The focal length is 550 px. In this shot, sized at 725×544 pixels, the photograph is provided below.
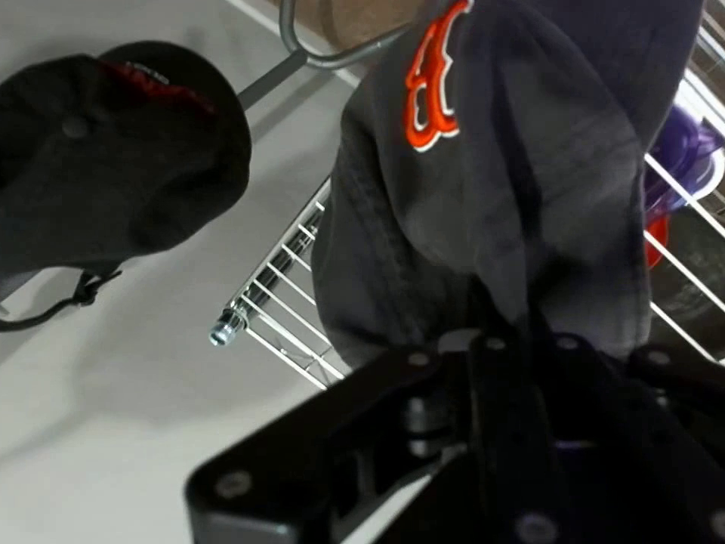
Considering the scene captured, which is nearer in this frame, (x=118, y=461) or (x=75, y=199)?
(x=75, y=199)

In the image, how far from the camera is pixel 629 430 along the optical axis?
88 millimetres

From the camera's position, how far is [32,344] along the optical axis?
2.479ft

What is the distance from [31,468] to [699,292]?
0.811 meters

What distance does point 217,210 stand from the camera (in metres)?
0.436

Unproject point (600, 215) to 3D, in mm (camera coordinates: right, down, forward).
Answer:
(63, -15, 142)

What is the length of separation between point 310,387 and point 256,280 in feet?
1.372

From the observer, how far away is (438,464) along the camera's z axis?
0.125m

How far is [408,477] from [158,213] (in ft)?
0.996

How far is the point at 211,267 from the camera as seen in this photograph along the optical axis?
912 millimetres

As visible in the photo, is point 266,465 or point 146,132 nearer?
point 266,465

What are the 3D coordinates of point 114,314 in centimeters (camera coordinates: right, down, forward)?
(-35.0, 6.1, 81.6)

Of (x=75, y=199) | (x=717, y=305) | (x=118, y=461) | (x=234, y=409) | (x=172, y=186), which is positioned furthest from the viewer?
(x=234, y=409)

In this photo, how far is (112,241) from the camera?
35.0 cm

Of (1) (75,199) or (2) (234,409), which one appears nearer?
(1) (75,199)

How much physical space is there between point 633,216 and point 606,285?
2.0 cm

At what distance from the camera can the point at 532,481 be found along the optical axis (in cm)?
7.5

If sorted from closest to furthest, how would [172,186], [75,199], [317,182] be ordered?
[75,199] → [172,186] → [317,182]

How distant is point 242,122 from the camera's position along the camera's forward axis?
19.17 inches

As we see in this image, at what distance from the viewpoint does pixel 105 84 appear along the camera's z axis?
0.379 metres

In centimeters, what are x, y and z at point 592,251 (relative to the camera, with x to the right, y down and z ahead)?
(6.2, -0.6, 14.5)

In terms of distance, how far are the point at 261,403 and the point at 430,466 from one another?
28.55 inches

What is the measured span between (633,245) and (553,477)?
0.292 feet
